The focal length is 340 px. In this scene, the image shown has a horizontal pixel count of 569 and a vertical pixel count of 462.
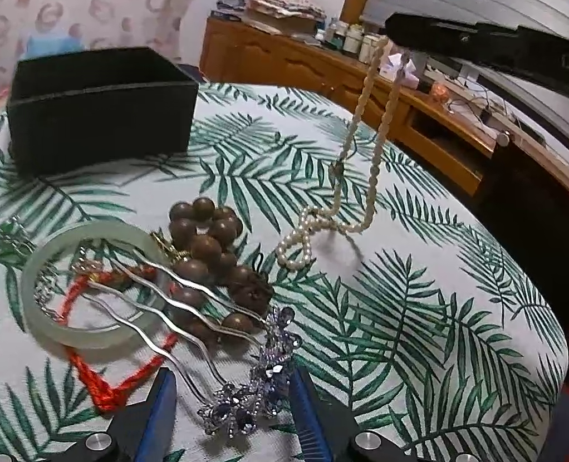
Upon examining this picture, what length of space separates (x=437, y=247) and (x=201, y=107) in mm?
257

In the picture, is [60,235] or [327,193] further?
[327,193]

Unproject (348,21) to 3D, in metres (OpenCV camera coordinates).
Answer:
(0.405, -1.211, 1.687)

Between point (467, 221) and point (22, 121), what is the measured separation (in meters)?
0.389

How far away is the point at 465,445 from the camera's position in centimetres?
13.4

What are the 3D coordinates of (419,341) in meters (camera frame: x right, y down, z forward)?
(0.079, 0.059, 0.178)

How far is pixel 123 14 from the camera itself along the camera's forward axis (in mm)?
1549

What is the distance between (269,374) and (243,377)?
15 millimetres

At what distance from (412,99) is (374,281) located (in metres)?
1.160

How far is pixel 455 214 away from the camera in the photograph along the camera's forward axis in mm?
327

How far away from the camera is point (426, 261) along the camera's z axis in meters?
0.242

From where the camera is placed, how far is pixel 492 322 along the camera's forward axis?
0.219m

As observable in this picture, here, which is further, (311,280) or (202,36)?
(202,36)

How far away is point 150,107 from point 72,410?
18.6cm

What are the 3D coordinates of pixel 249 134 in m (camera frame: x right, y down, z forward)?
(-0.030, -0.088, 0.302)

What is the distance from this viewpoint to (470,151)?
1.118 m

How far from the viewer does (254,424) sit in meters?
0.110

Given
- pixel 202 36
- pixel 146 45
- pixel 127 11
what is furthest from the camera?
pixel 202 36

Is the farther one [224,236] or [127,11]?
[127,11]

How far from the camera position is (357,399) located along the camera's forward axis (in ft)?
0.455

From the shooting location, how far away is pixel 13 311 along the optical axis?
11.2 centimetres

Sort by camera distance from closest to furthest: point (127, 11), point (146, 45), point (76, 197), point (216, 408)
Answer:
point (216, 408), point (76, 197), point (127, 11), point (146, 45)

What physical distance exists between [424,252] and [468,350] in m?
0.086
